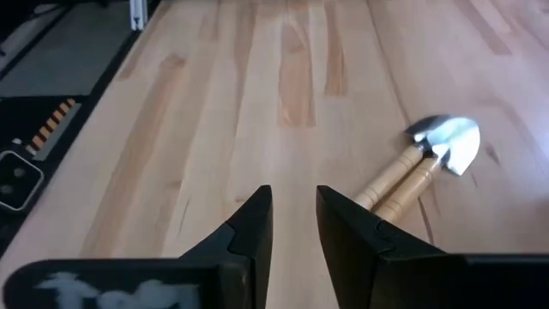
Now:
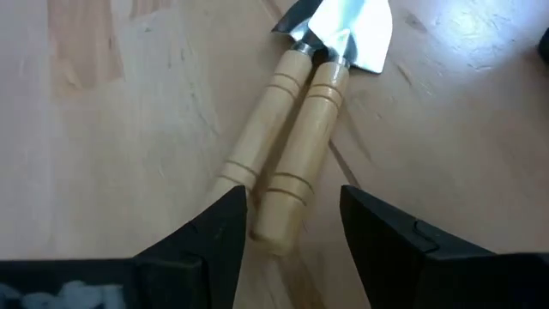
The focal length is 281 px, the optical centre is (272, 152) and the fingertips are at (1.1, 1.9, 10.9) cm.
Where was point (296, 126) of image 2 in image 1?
[404, 184]
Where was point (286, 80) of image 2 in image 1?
[407, 160]
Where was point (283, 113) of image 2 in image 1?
[399, 176]
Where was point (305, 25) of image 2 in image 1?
[424, 134]
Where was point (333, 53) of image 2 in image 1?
[435, 155]
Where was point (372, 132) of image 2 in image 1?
[445, 203]
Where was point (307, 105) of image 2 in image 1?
[413, 175]
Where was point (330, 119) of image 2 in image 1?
[422, 187]
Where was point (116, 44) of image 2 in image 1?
[313, 106]
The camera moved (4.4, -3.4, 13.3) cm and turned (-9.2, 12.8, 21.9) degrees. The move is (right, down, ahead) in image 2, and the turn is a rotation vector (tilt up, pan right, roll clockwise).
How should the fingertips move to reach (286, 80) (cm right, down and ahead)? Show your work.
In image 1: (407, 160)
Lens distortion: small
Without the rotation = (407, 160) rotated by (9.2, -12.8, -21.9) degrees = (325, 80)
Disparity in x = 325 - 286 = 39 px
Pixels from centre = 325 - 272 = 53 px
Depth = (focal length × move right - pixels from centre × move ahead) / disparity = (281 × 4.4 - 53 × 13.3) / 39 = (1236.4 - 704.9) / 39 = 531.5 / 39 = 13.6 cm
Right of the camera = (x - centre x) × depth / focal length = (286 - 272) × 13.6 / 281 = 0.7 cm
Down from the camera = (y - centre y) × depth / focal length = (80 - 152) × 13.6 / 281 = -3.5 cm
Offset = (right, down, depth) - fingertips = (0.7, -3.5, 13.6) - (1.1, 1.9, 10.9) = (-0.4, -5.4, 2.7) cm
Would closing now pinch that exact spot? no
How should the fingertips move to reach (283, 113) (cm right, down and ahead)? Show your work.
In image 1: (399, 176)
Lens distortion: small
Without the rotation = (399, 176) rotated by (9.2, -12.8, -21.9) degrees = (323, 97)
Disparity in x = 323 - 283 = 40 px
Pixels from centre = 323 - 272 = 51 px
Depth = (focal length × move right - pixels from centre × move ahead) / disparity = (281 × 4.4 - 51 × 13.3) / 40 = (1236.4 - 678.3) / 40 = 558.1 / 40 = 14.0 cm
Right of the camera = (x - centre x) × depth / focal length = (283 - 272) × 14.0 / 281 = 0.5 cm
Down from the camera = (y - centre y) × depth / focal length = (113 - 152) × 14.0 / 281 = -1.9 cm
Offset = (right, down, depth) - fingertips = (0.5, -1.9, 14.0) - (1.1, 1.9, 10.9) = (-0.6, -3.8, 3.1) cm
Would closing now pinch that exact spot? no
